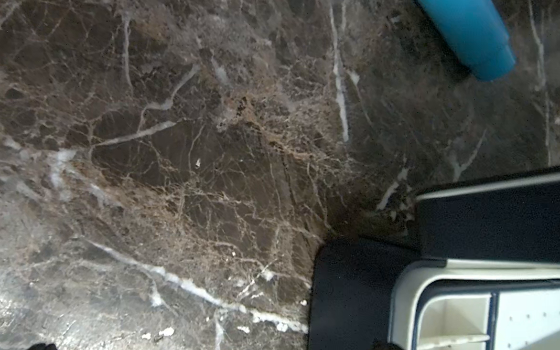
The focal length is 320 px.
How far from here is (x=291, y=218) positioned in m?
0.216

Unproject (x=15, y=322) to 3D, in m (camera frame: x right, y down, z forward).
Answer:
(-0.131, 0.069, 0.136)

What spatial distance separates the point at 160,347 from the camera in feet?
0.571

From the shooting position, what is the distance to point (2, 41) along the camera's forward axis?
0.130 meters

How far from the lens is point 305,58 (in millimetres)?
218

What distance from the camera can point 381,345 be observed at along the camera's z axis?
0.102 metres

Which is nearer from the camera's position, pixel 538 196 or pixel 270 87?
pixel 538 196

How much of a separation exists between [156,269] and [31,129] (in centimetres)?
9.5

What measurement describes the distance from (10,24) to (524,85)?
15.53 inches

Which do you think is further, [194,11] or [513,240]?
[194,11]

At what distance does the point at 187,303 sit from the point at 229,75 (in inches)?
5.12

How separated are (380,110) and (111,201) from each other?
193mm

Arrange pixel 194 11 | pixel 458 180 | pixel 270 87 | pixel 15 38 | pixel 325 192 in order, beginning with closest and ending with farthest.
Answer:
pixel 15 38
pixel 194 11
pixel 270 87
pixel 325 192
pixel 458 180

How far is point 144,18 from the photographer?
165 mm

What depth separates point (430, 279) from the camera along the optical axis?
17.6cm

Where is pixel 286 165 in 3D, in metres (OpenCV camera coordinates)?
(0.002, -0.006, 0.213)

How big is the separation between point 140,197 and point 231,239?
61 millimetres

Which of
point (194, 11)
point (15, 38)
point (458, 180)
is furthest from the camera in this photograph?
point (458, 180)

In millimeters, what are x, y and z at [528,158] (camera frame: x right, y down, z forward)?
(214, -13, 340)

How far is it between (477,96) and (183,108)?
9.73 inches

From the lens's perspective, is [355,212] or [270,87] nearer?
[270,87]

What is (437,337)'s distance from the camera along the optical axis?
0.606ft

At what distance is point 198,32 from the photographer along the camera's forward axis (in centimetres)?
18.0
